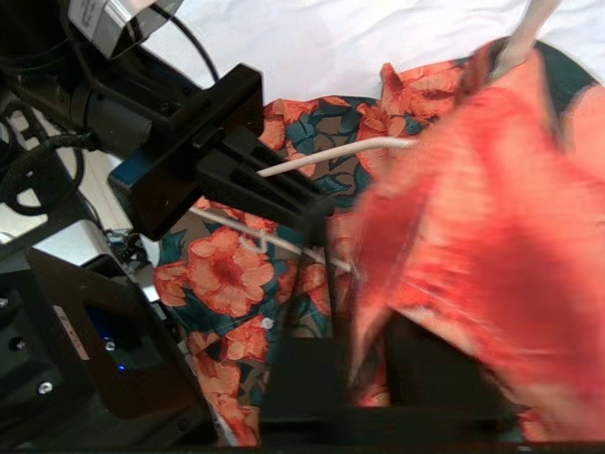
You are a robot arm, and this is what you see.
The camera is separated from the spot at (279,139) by 47.2cm.
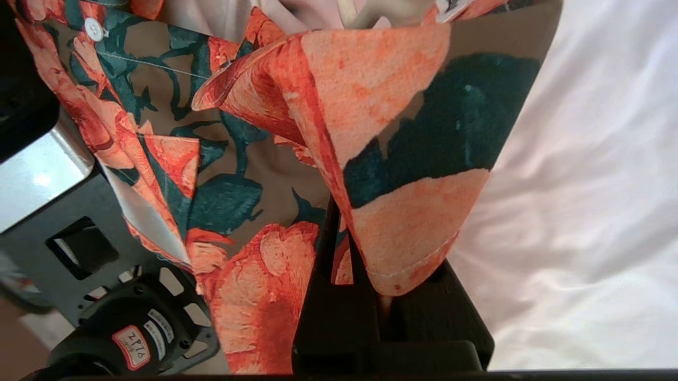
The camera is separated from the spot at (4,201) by 33.6cm.
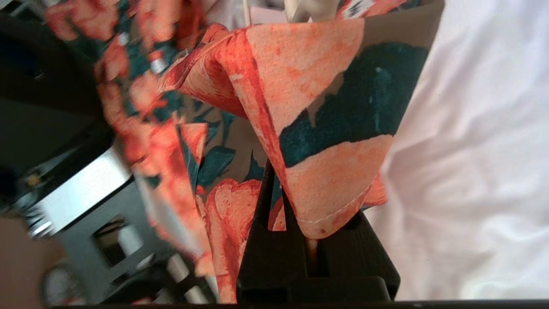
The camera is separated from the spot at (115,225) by 38.5cm.
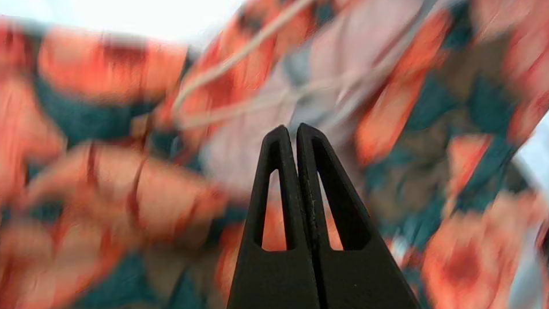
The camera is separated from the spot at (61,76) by 25.1cm.
